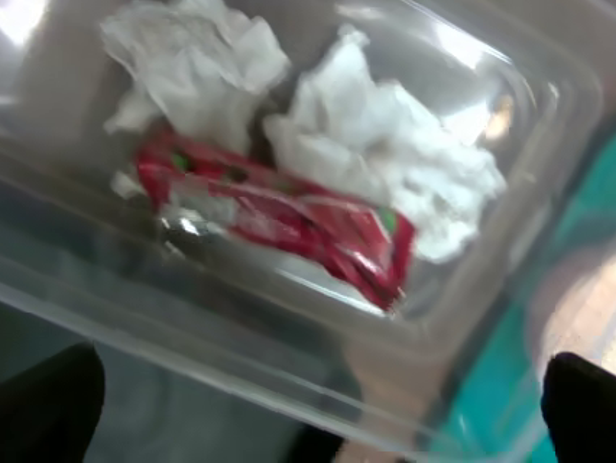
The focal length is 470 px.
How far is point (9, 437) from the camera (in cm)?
6.8
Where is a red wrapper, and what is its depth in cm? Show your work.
Position in the image: (263, 204)
Edge pixels: (141, 151), (407, 268)
Size in the image = √((407 - 141)² + (268 - 151)²) = 291 px
Physical size ≈ 14.3 cm
Distance = focal length × physical size / size in the image = 470 × 14.3 / 291 = 23.1 cm
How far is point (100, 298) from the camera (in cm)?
26.5
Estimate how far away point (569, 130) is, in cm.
25.8
